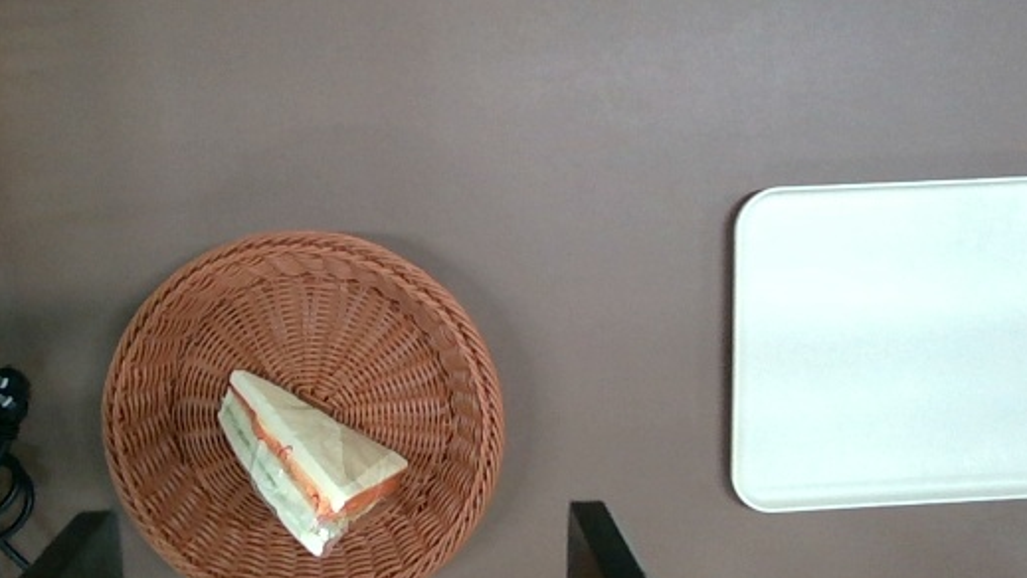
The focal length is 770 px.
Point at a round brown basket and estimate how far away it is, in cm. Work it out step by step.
Pixel: (317, 311)
Endpoints: (103, 422), (501, 422)
Size in pixels = 501 - 103 = 398 px
Actual size: about 29.4 cm
Depth = focal length * actual size / size in pixels = 770 * 29.4 / 398 = 56.9 cm
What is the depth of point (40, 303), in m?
0.60
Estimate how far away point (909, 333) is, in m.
0.61
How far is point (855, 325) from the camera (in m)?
0.61
